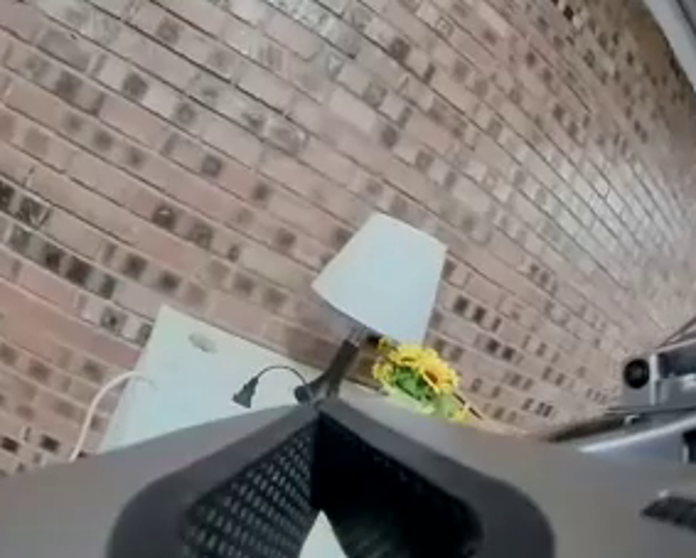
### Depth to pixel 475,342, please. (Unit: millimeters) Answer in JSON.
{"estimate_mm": 1011}

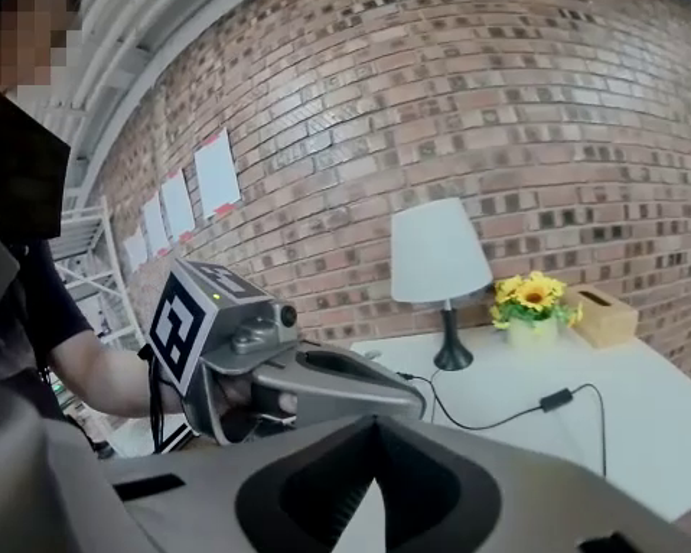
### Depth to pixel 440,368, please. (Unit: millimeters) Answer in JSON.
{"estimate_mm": 440}

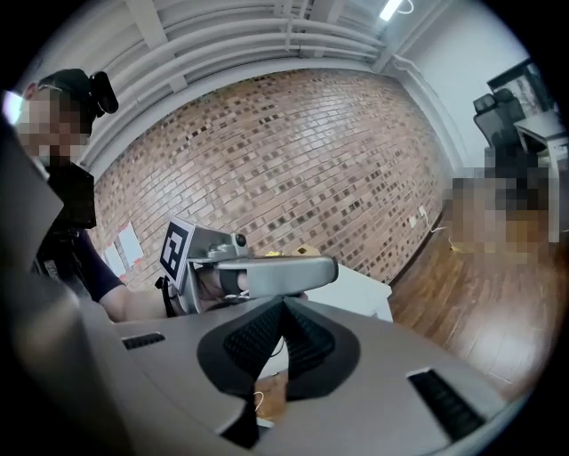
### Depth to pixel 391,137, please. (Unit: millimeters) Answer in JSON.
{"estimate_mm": 1023}

